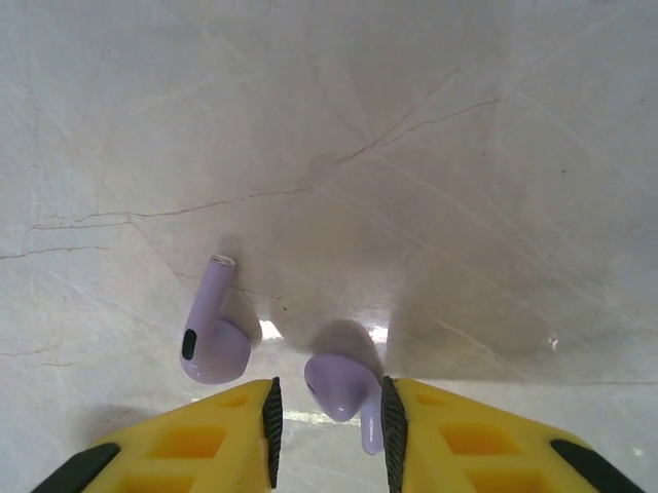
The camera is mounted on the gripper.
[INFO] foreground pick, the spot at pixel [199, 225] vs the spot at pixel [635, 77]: spot at pixel [635, 77]
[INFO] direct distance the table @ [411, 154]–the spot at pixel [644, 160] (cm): 4.0
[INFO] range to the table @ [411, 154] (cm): 7.7
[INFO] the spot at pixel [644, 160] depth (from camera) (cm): 6.9
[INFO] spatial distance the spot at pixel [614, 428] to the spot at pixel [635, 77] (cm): 7.8
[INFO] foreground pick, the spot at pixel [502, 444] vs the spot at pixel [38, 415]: spot at pixel [502, 444]
